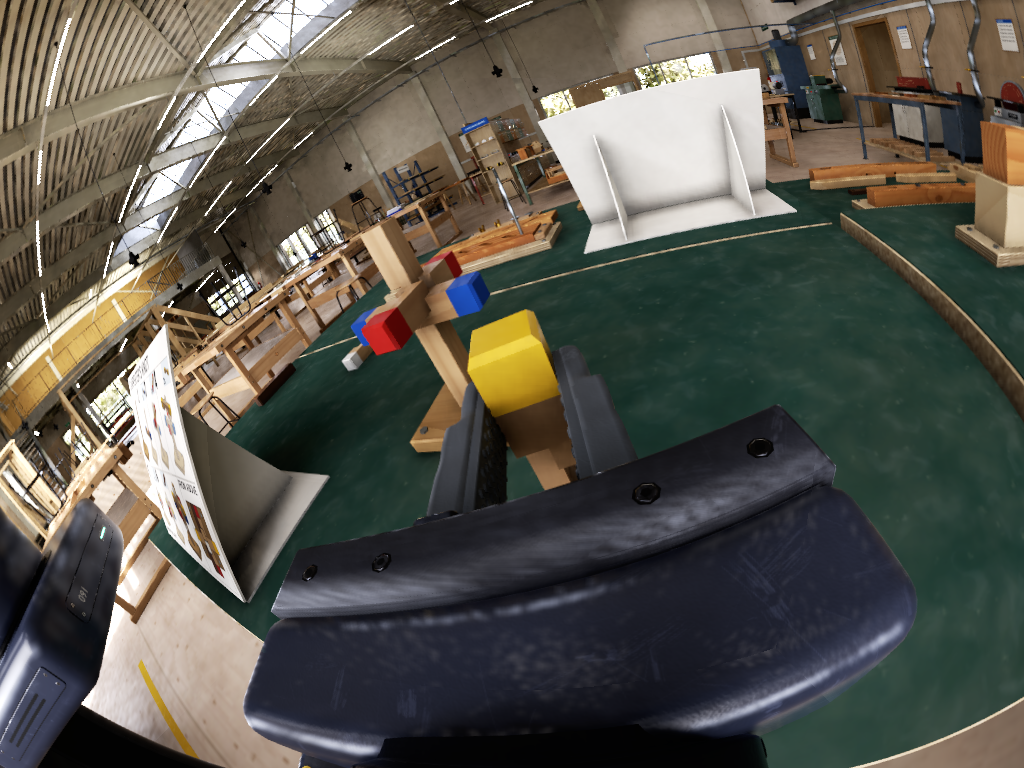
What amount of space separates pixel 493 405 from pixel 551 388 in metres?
0.021

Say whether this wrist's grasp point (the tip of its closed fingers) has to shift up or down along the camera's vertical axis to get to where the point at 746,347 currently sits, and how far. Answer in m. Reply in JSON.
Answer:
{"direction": "up", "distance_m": 0.035}

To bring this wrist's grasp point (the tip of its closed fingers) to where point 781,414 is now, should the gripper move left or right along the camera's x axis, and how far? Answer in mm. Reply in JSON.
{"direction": "right", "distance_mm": 41}

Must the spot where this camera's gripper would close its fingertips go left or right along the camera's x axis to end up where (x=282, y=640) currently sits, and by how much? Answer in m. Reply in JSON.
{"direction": "left", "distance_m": 0.051}

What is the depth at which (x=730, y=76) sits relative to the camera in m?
0.443

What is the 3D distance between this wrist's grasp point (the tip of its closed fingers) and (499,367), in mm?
32

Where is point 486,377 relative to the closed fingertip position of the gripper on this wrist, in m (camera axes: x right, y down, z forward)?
(-0.015, -0.002, -0.028)

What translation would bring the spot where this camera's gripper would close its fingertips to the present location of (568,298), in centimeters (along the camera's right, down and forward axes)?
(7.8, -12.8, 41.4)

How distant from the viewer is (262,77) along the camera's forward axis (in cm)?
561.3

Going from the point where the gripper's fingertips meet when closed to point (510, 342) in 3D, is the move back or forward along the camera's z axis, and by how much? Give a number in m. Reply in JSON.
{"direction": "back", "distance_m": 0.032}

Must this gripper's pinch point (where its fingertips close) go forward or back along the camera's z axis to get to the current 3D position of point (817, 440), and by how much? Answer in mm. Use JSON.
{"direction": "forward", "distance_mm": 65}

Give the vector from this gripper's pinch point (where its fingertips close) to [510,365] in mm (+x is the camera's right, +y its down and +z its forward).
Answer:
(-7, -6, -30)

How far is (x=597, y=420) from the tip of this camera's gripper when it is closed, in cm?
5.9

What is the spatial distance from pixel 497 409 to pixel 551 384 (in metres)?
0.021

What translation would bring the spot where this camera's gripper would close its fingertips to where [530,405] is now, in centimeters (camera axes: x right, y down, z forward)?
(0.0, 0.8, -2.1)

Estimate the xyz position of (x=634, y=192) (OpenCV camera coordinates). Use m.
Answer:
(0.262, -0.409, 0.737)

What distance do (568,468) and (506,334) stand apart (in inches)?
3.41

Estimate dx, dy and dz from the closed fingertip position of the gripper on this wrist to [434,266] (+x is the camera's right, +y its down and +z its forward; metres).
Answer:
(-0.078, -0.109, 0.189)

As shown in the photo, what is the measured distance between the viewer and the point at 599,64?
31.783 feet

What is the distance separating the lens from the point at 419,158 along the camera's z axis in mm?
13455
